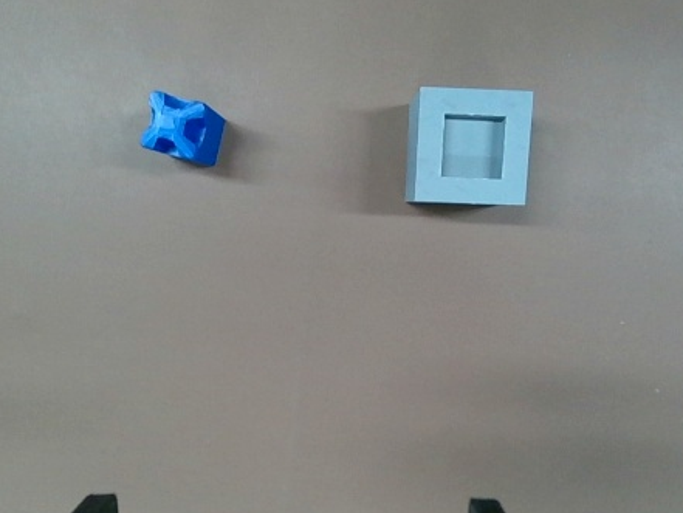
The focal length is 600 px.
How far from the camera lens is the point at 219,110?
552 millimetres

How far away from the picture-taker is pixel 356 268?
0.56 m

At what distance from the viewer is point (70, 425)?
22.41 inches

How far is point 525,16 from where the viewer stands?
21.72 inches

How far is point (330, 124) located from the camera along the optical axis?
55.5 centimetres

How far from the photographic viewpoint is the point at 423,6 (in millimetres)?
549

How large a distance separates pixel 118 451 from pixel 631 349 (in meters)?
0.51

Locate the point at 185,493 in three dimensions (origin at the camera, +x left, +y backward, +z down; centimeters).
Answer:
(15.5, -57.6, 23.5)

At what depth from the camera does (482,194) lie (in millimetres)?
489

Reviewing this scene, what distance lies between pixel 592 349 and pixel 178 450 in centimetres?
41.5

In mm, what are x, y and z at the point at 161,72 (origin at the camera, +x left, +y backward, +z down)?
(162, -548, -166)

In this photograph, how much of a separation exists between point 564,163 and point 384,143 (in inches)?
6.67

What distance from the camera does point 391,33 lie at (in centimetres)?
55.0

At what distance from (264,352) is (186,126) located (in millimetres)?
219

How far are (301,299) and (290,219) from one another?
76 mm

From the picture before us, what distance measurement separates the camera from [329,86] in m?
0.55

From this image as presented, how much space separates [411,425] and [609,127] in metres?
0.34

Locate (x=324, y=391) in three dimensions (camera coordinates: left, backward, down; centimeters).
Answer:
(1.6, -57.2, 13.1)
